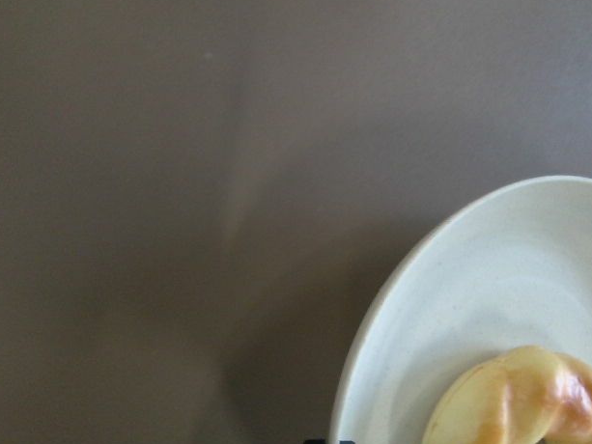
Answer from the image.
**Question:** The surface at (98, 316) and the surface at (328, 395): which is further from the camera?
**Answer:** The surface at (328, 395).

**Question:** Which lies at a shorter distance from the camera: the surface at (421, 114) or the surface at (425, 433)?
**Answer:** The surface at (425, 433).

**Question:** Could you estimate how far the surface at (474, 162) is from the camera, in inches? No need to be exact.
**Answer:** Approx. 8 inches.

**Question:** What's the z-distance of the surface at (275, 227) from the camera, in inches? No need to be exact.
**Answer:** Approx. 7 inches.

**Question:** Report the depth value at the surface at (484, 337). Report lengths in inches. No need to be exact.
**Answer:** Approx. 7 inches.

